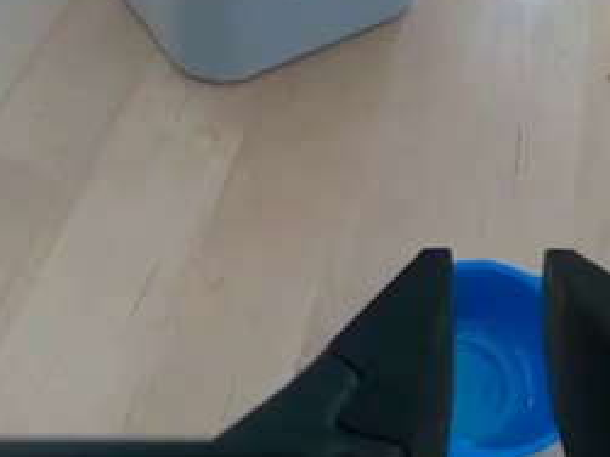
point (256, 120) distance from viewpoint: 329 mm.
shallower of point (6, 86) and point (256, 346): Point (256, 346).
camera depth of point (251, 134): 325 mm.
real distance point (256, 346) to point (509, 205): 118 mm.
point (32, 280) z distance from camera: 286 mm.
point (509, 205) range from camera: 317 mm.
